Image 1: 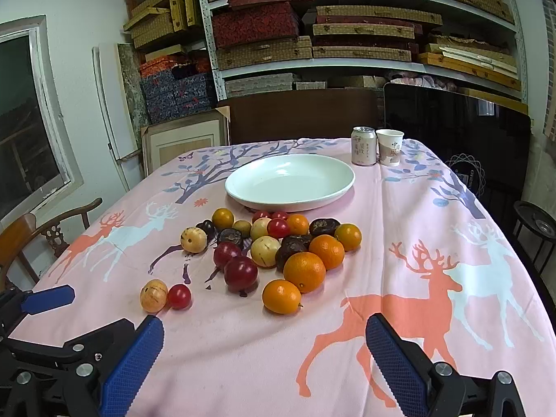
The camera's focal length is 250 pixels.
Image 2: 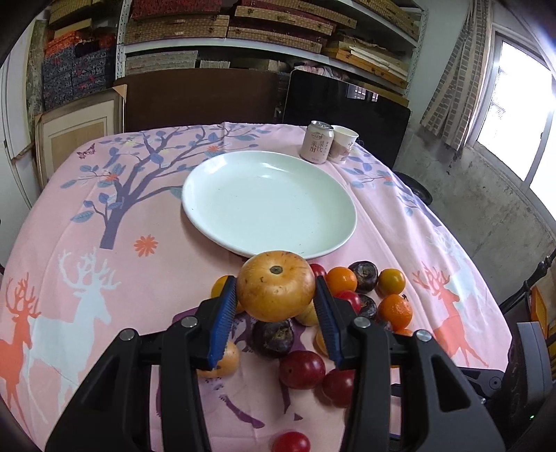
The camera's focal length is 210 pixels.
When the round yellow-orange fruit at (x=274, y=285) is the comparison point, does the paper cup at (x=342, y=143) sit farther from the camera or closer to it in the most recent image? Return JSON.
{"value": "farther"}
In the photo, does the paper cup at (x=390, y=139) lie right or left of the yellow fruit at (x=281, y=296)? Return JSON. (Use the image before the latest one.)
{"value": "right"}
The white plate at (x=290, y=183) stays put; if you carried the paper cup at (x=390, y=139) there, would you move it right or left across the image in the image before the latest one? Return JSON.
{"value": "left"}
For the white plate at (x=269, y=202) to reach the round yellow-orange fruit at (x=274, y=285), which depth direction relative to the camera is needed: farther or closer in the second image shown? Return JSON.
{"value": "closer"}
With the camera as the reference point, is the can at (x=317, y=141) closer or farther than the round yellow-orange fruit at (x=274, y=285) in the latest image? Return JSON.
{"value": "farther"}
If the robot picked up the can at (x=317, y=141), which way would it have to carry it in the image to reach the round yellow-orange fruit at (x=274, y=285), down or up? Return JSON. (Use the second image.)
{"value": "down"}
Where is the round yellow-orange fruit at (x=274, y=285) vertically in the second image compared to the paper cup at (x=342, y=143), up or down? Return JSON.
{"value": "down"}
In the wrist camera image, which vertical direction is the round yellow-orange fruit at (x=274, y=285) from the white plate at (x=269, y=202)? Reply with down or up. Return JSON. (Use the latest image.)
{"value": "down"}
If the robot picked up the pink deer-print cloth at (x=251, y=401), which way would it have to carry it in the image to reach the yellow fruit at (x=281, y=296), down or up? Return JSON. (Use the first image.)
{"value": "up"}
